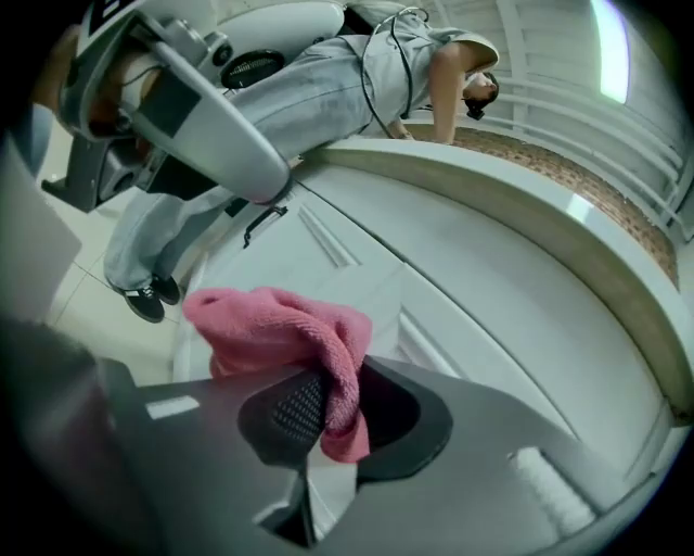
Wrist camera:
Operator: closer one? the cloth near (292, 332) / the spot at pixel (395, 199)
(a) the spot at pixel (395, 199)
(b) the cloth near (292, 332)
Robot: (b) the cloth near (292, 332)
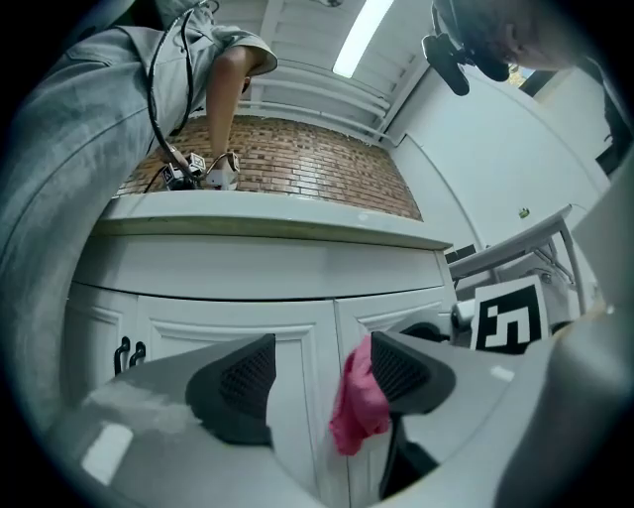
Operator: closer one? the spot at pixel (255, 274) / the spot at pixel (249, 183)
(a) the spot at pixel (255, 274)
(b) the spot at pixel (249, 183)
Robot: (a) the spot at pixel (255, 274)
